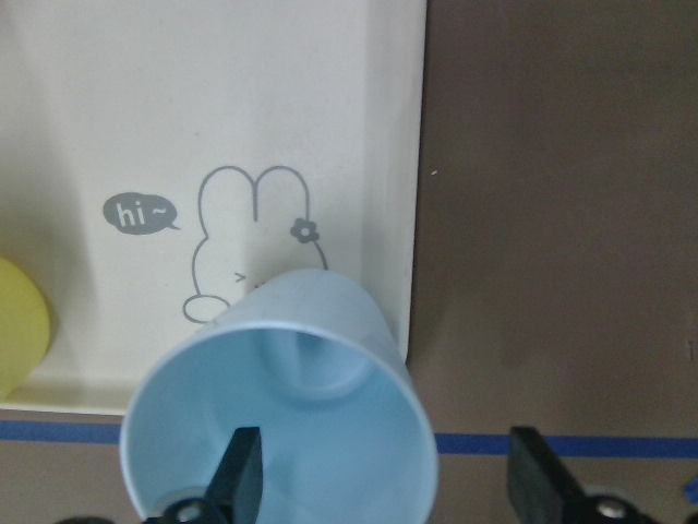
Q1. Give the depth of point [161, 86] relative to the camera.
A1. Around 18.0 centimeters.

Q2. Work out how far point [213, 460] is from the camera's viewpoint.
A2. Around 15.6 centimeters.

Q3. what's the real distance point [647, 162] to point [359, 344]
A3. Around 13.6 centimeters.

Q4. Point [201, 295] closer than point [359, 344]?
A4. No.

Q5. What's the depth to point [124, 246]?
A5. Around 19.6 centimeters.

Q6. What is the distance between the camera and point [569, 384]?
A6. Around 20.5 centimeters.

Q7. Please compute the straight-line distance between point [161, 86] and point [124, 246].
A7. Around 6.2 centimeters.

